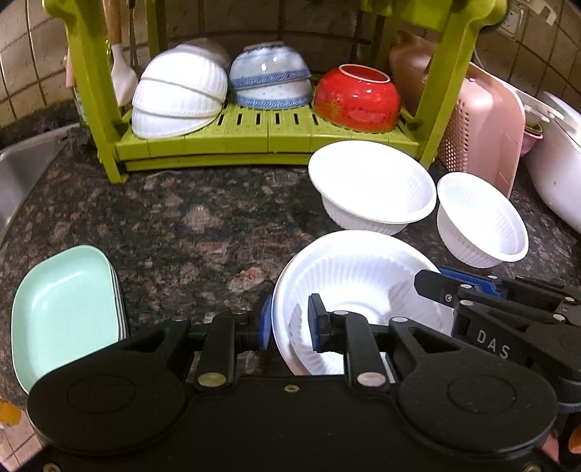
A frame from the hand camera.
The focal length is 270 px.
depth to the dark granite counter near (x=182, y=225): 0.277 m.
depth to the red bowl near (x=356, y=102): 0.301 m.
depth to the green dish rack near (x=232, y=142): 0.300 m.
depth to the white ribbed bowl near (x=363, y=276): 0.205 m.
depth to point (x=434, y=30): 0.213 m.
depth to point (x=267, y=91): 0.330 m.
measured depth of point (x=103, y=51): 0.202 m.
